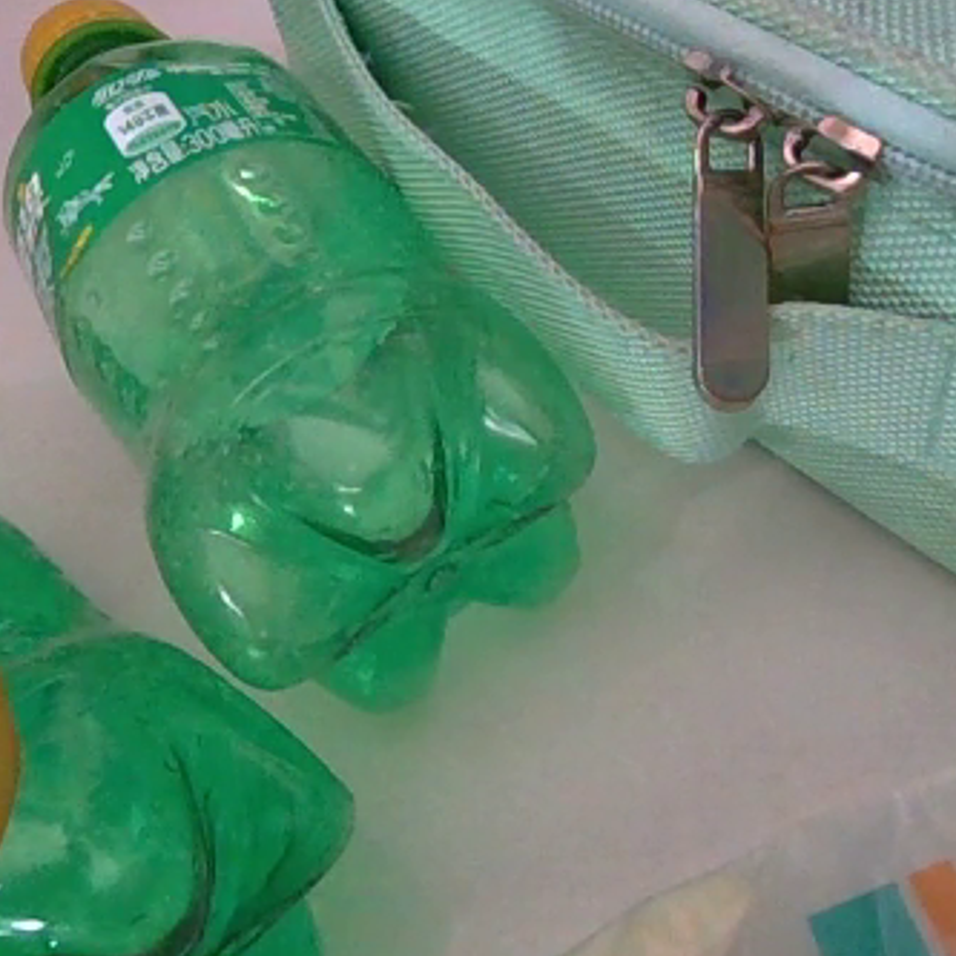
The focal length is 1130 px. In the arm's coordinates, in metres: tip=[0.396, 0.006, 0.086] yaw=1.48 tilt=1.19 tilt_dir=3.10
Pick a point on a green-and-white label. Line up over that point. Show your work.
Green-and-white label: pixel (162, 119)
Going straight down, the gripper lands at: (624, 933)
Offset right in the picture ≈ -0.065 m
Offset up in the picture ≈ 0.101 m
Picture right, in the arm's axes = (cos(yaw), sin(yaw)) = (cos(1.48), sin(1.48)) = (0.091, 0.996)
Picture up, in the arm's axes = (-sin(yaw), cos(yaw)) = (-0.996, 0.091)
Move = offset right × picture right + offset up × picture up = -0.065 × (0.091, 0.996) + 0.101 × (-0.996, 0.091) = (-0.107, -0.056) m
New position = tip + move = (0.396, 0.006) + (-0.107, -0.056) = (0.289, -0.050) m
Length of the move = √((-0.107)² + (-0.056)²) = 0.121 m
Lined up before the move (within 0.02 m)? 0.121 ≥ 0.02, so no
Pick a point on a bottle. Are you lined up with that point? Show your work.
Bottle: pixel (366, 452)
Going straight down, the gripper lands at: (624, 933)
Offset right in the picture ≈ -0.028 m
Offset up in the picture ≈ 0.044 m
Picture right, in the arm's axes = (cos(yaw), sin(yaw)) = (cos(1.48), sin(1.48)) = (0.091, 0.996)
Picture up, in the arm's axes = (-sin(yaw), cos(yaw)) = (-0.996, 0.091)
Move = offset right × picture right + offset up × picture up = -0.028 × (0.091, 0.996) + 0.044 × (-0.996, 0.091) = (-0.046, -0.024) m
New position = tip + move = (0.396, 0.006) + (-0.046, -0.024) = (0.350, -0.018) m
Length of the move = √((-0.046)² + (-0.024)²) = 0.052 m
Lined up (within 0.02 m)? 0.052 ≥ 0.02, so no
